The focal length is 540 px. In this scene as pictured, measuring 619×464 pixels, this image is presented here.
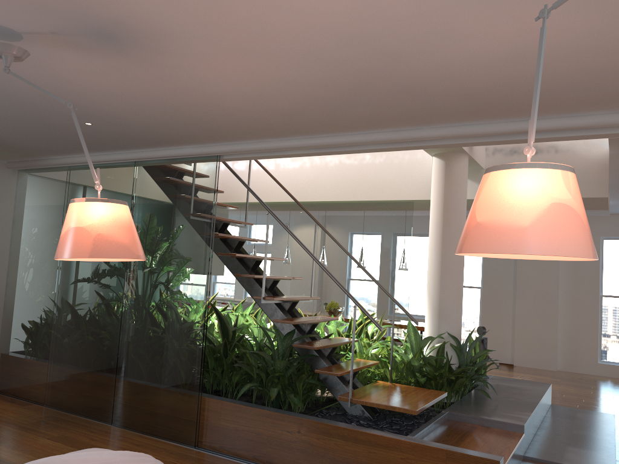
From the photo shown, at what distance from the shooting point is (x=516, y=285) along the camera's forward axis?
961cm

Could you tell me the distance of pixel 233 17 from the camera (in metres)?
2.05

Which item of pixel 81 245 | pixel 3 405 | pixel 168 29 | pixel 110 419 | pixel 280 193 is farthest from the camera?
pixel 280 193

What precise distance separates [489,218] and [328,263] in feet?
16.9

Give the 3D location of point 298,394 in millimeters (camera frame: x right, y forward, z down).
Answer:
(-84, 4018, 1217)

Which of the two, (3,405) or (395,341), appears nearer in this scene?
(3,405)

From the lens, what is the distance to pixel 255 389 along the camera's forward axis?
13.8ft

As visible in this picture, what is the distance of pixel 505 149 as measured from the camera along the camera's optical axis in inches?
214

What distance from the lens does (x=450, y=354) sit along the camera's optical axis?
15.6ft

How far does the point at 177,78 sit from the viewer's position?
2.76 m

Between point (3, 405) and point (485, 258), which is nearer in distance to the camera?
point (3, 405)

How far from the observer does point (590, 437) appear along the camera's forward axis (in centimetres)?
456

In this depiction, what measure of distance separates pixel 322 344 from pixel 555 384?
531 centimetres

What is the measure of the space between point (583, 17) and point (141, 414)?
13.5 feet

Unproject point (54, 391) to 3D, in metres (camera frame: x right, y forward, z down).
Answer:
(-2.35, 4.95, 1.47)

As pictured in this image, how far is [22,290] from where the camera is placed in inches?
212

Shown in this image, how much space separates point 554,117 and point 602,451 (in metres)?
2.80

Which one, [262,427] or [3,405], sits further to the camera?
[3,405]

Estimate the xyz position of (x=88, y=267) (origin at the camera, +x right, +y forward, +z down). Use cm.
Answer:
(-201, 489, 33)

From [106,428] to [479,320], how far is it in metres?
7.42

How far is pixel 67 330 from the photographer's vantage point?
4.95m

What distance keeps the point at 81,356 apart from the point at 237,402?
65.3 inches

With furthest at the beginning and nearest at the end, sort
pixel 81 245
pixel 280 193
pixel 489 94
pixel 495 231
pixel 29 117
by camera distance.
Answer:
pixel 280 193 → pixel 29 117 → pixel 489 94 → pixel 81 245 → pixel 495 231
